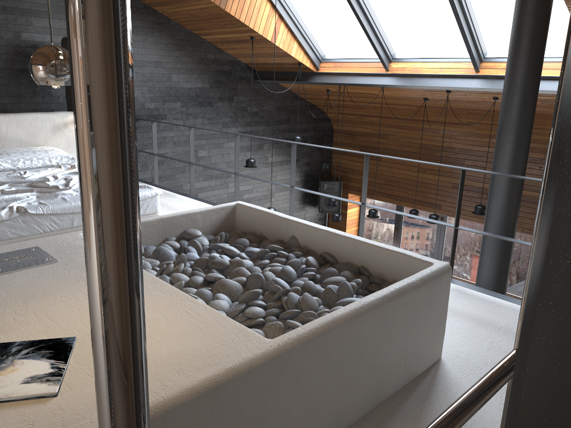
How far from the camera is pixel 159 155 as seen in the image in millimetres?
7042

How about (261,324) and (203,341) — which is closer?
(203,341)

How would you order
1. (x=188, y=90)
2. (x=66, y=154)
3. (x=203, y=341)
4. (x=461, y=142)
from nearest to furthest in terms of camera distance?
(x=203, y=341) → (x=66, y=154) → (x=188, y=90) → (x=461, y=142)

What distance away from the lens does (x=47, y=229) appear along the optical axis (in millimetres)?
3474

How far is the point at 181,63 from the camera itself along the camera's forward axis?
7.66 metres

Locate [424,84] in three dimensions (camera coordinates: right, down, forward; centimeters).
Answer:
(183, -169, 653)

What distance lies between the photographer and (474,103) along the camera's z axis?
279 inches

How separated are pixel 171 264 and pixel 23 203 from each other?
1317 mm

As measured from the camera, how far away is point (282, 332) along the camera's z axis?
2.28 m

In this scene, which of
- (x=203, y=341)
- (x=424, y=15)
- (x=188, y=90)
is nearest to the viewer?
(x=203, y=341)

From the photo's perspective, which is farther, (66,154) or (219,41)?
(219,41)

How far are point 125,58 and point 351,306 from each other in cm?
207

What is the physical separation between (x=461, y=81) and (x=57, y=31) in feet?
17.2

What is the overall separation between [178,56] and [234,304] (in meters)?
5.93

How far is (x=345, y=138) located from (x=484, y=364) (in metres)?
7.95

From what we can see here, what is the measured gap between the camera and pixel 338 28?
7001 millimetres

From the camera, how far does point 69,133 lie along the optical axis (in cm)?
536

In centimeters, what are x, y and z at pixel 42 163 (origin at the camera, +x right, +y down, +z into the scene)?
(-235, -48, 478)

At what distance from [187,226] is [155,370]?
2019mm

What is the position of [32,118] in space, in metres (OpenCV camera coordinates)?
(-2.60, -0.97, 5.08)

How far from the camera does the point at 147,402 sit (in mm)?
229

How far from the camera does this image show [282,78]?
836 centimetres
